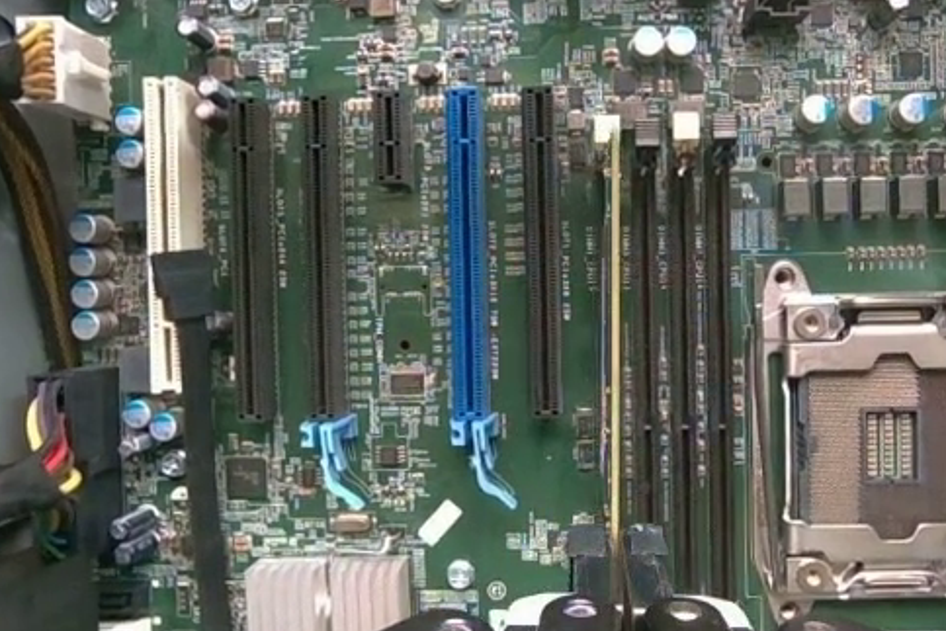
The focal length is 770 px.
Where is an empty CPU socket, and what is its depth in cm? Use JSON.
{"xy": [894, 446], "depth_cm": 21.2}
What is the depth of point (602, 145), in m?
0.199
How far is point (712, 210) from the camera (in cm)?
21.3
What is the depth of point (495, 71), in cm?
21.7
